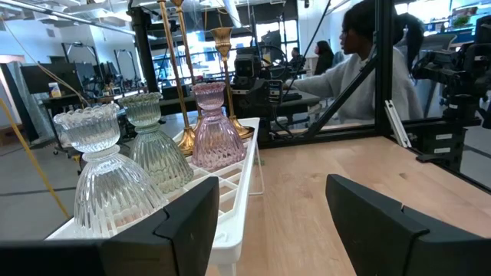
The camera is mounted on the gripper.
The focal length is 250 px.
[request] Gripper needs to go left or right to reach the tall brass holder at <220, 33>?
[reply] Left, judging by the image.
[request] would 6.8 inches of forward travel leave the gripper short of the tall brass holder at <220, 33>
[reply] Yes
